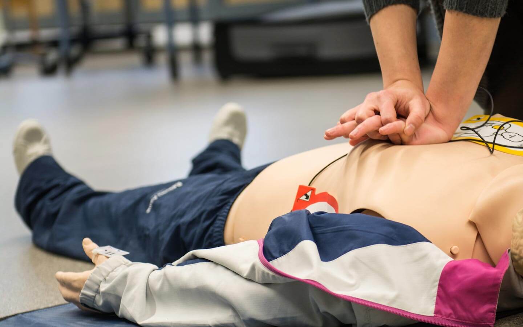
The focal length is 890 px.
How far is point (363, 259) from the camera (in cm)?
141.5
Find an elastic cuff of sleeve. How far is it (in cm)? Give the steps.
Pixel: (98, 279)
Edges: (81, 303), (119, 255)
Size in the image = sqrt((119 - 81)**2 + (303 - 255)**2) = 61 px
Actual size ~ 10.8 cm
Depth = focal length * actual size / size in the image = 890 * 10.8 / 61 = 157.6 cm
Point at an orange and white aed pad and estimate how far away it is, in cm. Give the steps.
Pixel: (314, 201)
Edges: (296, 197), (337, 205)
Size in the image = sqrt((337 - 296)**2 + (205 - 197)**2) = 42 px
Actual size ~ 7.5 cm
Depth = focal length * actual size / size in the image = 890 * 7.5 / 42 = 158.9 cm
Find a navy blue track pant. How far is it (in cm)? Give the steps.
Pixel: (134, 209)
Edges: (23, 217), (264, 167)
Size in the image = sqrt((264 - 23)**2 + (217 - 167)**2) = 246 px
Actual size ~ 55.4 cm
Depth = focal length * actual size / size in the image = 890 * 55.4 / 246 = 200.4 cm
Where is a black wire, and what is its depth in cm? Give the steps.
Pixel: (325, 168)
Edges: (307, 185), (348, 153)
Size in the image = sqrt((348 - 307)**2 + (185 - 153)**2) = 52 px
Actual size ~ 9.8 cm
Depth = focal length * actual size / size in the image = 890 * 9.8 / 52 = 167.7 cm
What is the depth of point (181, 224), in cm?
178.9
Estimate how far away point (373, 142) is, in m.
1.64
